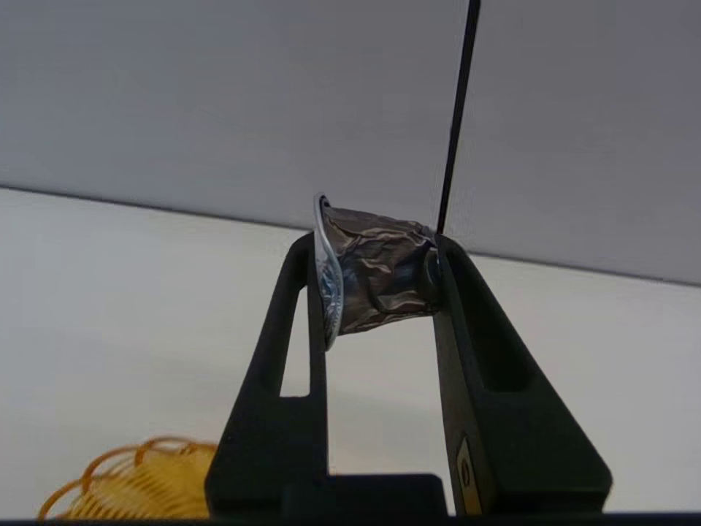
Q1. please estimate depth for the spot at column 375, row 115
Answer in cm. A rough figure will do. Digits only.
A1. 24

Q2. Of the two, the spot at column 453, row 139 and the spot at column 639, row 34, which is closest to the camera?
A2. spot at column 639, row 34

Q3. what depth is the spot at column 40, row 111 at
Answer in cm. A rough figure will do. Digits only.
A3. 29

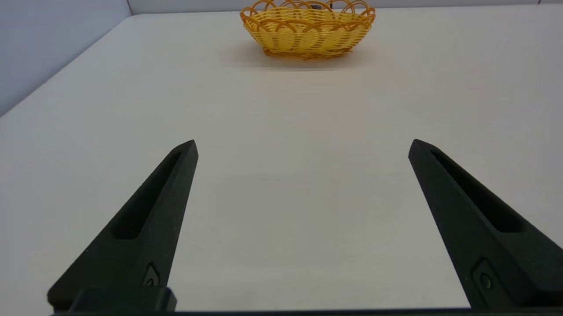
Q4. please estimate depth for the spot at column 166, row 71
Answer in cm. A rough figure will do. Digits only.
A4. 38

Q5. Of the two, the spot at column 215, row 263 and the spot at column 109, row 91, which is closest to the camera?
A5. spot at column 215, row 263

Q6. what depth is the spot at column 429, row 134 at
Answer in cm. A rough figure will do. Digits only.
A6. 27

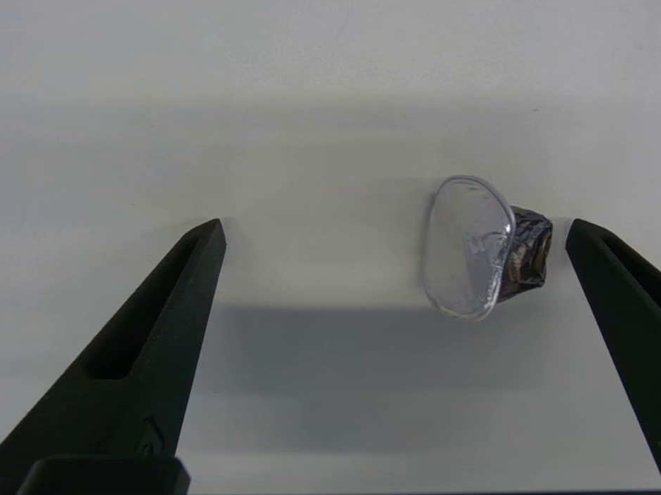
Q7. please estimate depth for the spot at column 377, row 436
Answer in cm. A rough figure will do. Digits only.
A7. 14

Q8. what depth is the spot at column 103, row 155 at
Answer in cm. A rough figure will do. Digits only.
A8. 13

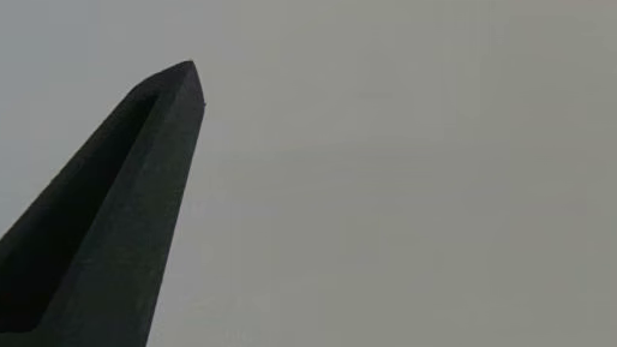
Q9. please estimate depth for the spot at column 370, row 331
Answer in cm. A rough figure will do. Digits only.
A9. 19

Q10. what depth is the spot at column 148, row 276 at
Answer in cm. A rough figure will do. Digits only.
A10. 10

